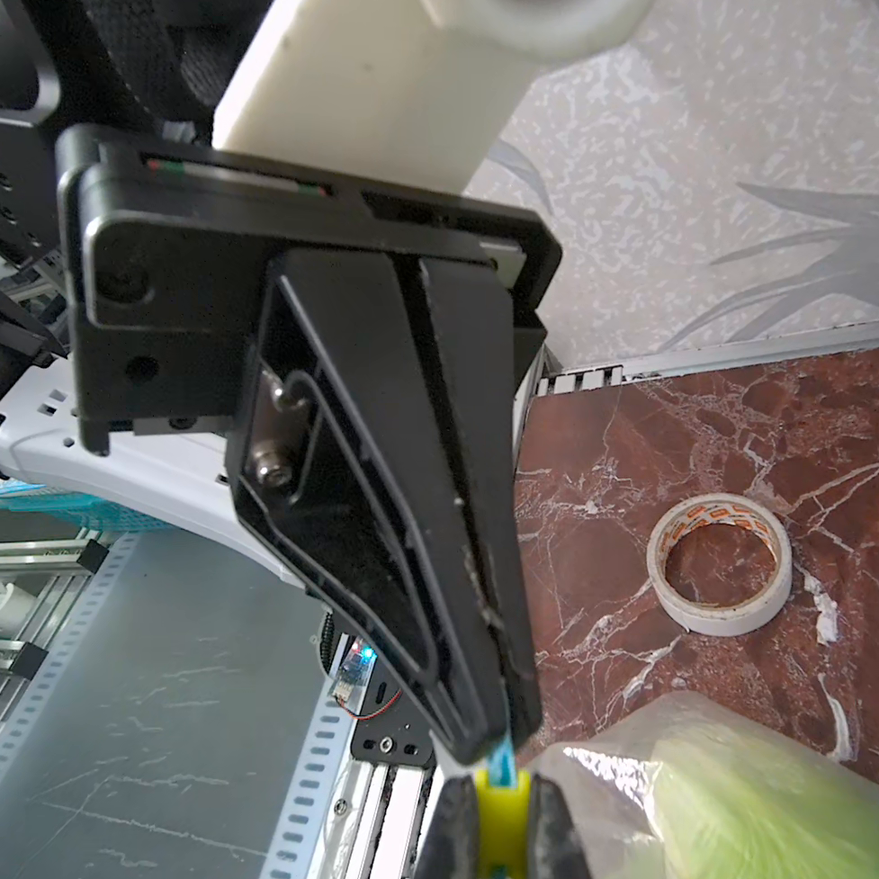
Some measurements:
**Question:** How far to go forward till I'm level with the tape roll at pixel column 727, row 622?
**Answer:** 0.246 meters.

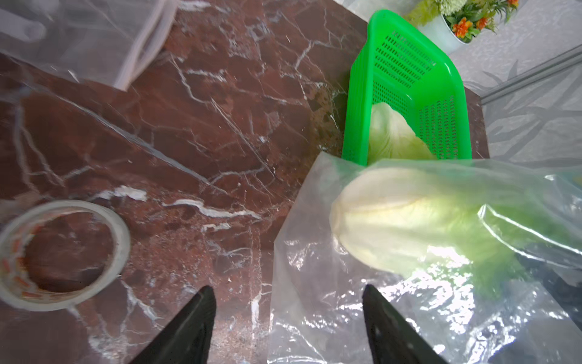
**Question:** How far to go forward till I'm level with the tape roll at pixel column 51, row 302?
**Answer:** 0.055 meters.

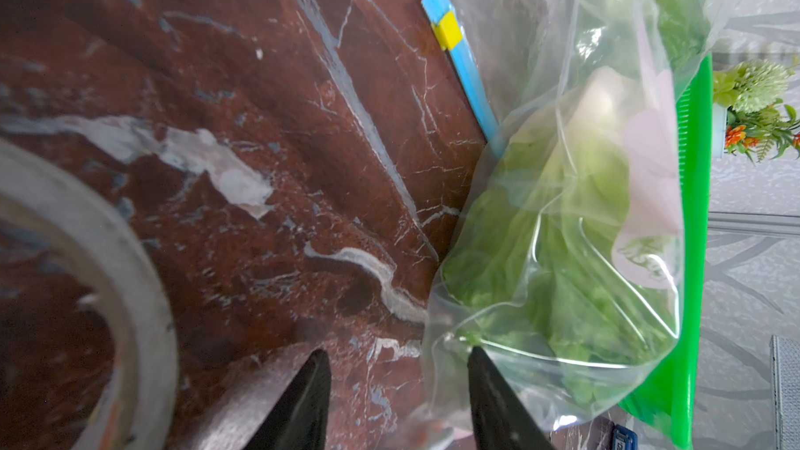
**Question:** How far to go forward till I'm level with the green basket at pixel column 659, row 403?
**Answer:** 0.065 meters.

